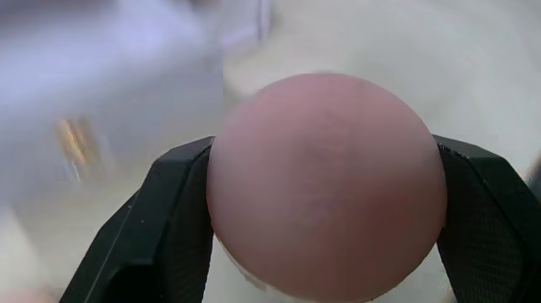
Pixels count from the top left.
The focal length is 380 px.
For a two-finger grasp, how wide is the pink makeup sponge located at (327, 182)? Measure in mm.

53

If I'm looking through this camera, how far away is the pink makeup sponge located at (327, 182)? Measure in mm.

77

